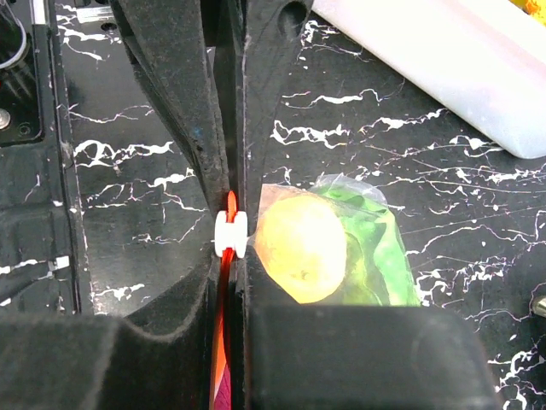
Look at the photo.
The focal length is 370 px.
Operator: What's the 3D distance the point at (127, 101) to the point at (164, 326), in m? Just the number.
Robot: 0.341
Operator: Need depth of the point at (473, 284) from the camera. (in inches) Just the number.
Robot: 16.2
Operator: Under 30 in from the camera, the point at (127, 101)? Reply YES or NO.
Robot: YES
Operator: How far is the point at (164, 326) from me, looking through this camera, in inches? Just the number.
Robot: 2.8
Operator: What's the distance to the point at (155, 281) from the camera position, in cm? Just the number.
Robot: 32.8
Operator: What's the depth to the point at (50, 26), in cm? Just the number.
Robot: 35.8
